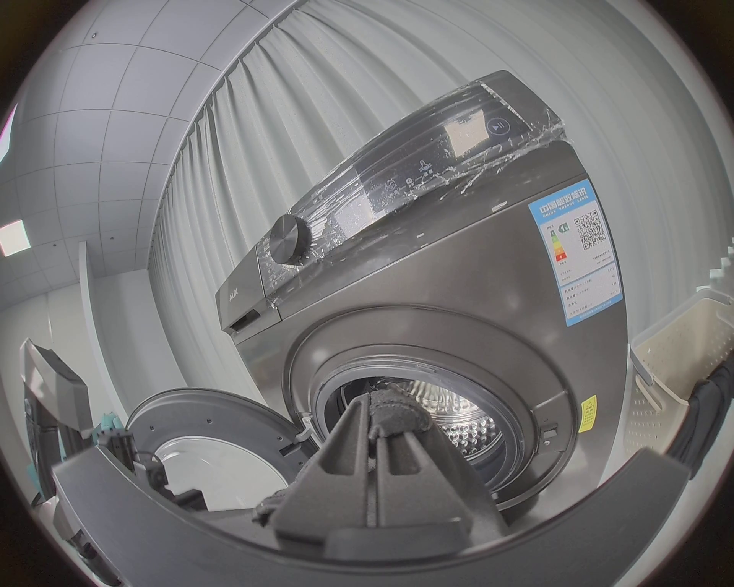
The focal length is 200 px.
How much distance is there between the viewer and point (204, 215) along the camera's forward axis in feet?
3.949

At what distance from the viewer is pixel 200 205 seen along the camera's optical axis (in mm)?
1219

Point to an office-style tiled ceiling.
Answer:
(99, 106)

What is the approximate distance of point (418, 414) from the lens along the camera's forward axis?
7.3 centimetres

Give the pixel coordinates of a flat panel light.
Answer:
(13, 238)

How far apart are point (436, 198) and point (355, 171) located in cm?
8.6

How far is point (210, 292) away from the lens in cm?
133.8

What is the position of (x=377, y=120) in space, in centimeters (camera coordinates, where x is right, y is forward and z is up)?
(4.0, 63.6, 68.9)

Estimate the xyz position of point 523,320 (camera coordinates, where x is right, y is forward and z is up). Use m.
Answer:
(0.133, 0.142, -0.023)

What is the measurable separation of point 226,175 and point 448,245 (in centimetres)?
151.0

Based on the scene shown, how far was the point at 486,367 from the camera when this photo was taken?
17.2 cm

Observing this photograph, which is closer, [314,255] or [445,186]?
[445,186]

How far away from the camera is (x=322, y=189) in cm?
19.7

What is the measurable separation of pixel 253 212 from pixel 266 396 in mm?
994

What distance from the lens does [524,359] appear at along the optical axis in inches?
5.92

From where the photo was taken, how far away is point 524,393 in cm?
15.8

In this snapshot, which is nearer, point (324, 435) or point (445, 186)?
point (445, 186)

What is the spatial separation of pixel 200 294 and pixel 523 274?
2.063 m

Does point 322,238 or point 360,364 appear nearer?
point 322,238
